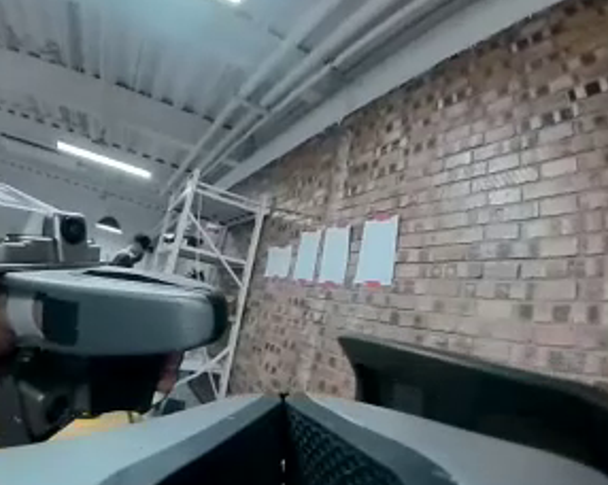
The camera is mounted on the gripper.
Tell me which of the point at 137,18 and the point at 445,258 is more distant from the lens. The point at 137,18
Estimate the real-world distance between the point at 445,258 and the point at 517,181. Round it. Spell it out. Thirty-four centimetres
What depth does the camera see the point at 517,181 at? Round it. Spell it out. Ninety centimetres
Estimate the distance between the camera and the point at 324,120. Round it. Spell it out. Two hundred five centimetres
